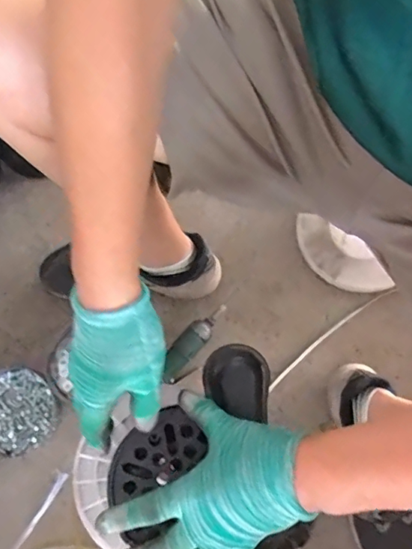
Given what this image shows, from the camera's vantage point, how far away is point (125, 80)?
318 millimetres

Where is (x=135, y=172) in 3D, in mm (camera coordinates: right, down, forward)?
(-50, -73, 349)

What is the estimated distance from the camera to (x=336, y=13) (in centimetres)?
31.7

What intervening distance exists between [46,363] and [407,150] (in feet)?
2.105

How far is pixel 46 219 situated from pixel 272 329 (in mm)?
433

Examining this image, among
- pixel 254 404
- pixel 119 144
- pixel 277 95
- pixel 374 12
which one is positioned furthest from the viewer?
pixel 254 404

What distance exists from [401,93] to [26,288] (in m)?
0.676

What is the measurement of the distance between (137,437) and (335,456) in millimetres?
204

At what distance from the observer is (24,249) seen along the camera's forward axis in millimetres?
828

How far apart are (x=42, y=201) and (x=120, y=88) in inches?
22.68

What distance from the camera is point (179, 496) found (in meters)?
0.385

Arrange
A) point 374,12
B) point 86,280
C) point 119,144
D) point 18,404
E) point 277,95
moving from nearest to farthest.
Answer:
point 374,12, point 119,144, point 86,280, point 277,95, point 18,404

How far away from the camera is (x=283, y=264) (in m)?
0.812

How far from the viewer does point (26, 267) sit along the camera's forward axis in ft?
2.707

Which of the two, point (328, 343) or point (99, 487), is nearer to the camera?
point (99, 487)

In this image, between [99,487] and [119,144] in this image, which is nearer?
[119,144]

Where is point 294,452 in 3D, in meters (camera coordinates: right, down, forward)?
(0.070, 0.140, 0.376)

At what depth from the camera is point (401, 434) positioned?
341 mm

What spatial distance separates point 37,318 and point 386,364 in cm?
57.8

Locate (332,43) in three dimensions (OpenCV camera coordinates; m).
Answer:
(0.091, -0.166, 0.350)

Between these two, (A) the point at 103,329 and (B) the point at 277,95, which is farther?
(B) the point at 277,95

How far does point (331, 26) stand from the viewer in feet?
1.098

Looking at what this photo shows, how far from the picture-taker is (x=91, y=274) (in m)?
0.363
